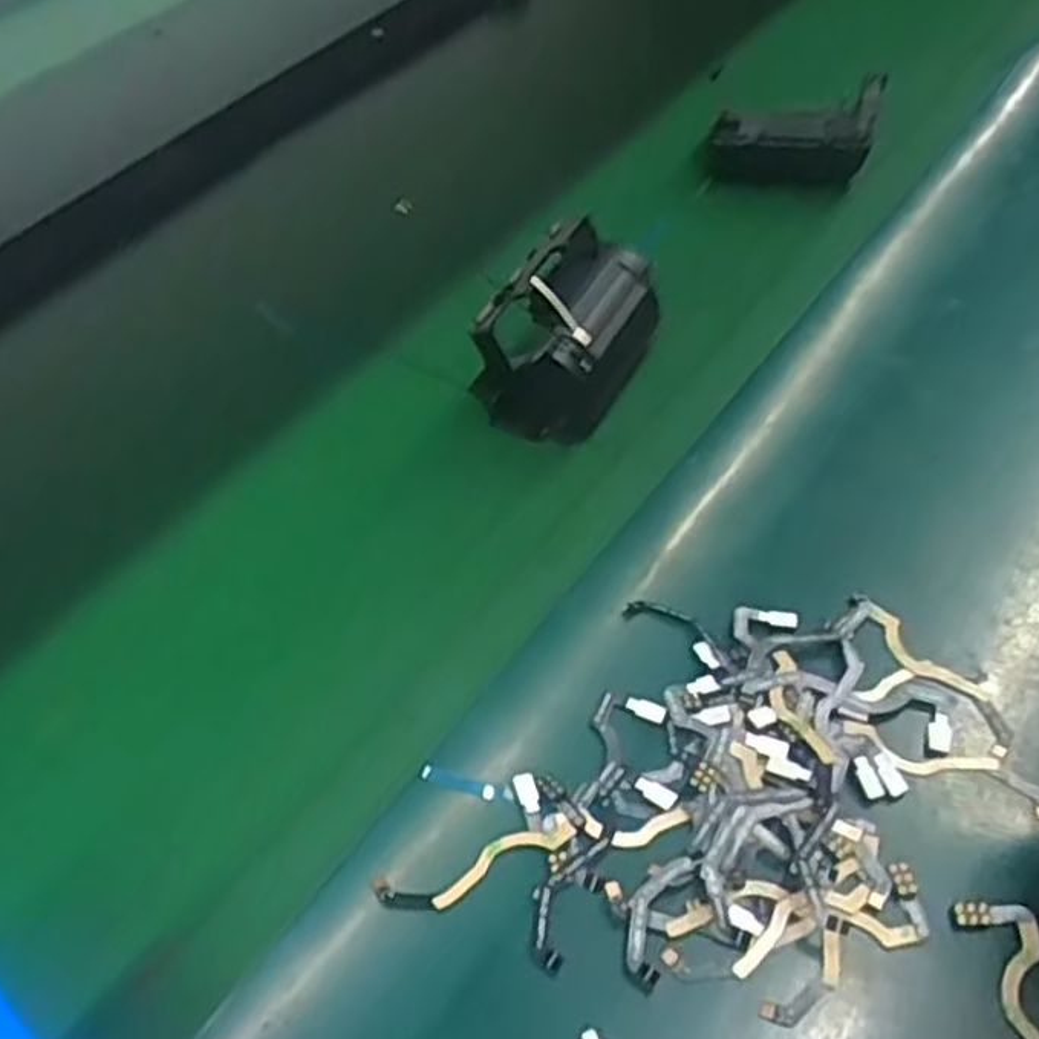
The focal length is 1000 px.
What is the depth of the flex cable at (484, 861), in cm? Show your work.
Edge pixels: (379, 902), (576, 832)
Physical size ≈ 5.1 cm
Size in the image = √((576 − 379)² + (902 − 832)²) = 209 px
Depth = focal length × physical size / size in the image = 1000 × 5.1 / 209 = 24.4 cm
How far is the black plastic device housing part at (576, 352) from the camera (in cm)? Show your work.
Edge pixels: (627, 247), (496, 426)
Physical size ≈ 7.7 cm
Size in the image = √((627 − 496)² + (426 − 247)²) = 222 px
Depth = focal length × physical size / size in the image = 1000 × 7.7 / 222 = 34.7 cm
